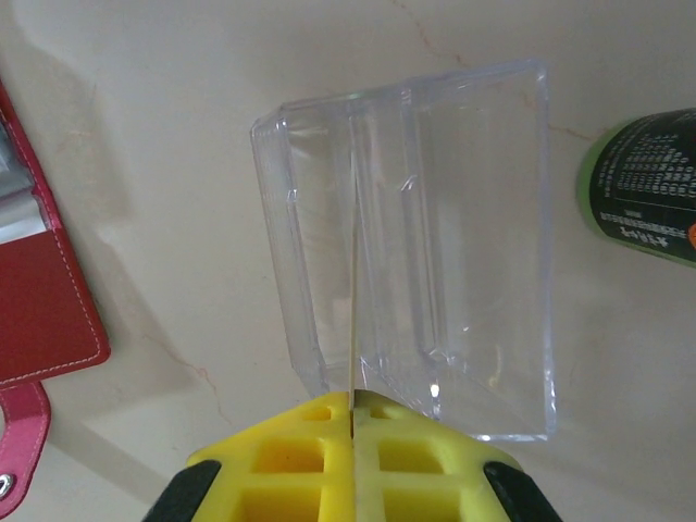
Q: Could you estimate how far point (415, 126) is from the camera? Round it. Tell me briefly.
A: Looks like 0.16m.
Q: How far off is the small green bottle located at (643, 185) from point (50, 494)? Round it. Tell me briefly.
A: Just about 0.28m.
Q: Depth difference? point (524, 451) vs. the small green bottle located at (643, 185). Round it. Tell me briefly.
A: Roughly 0.07m farther from the camera.
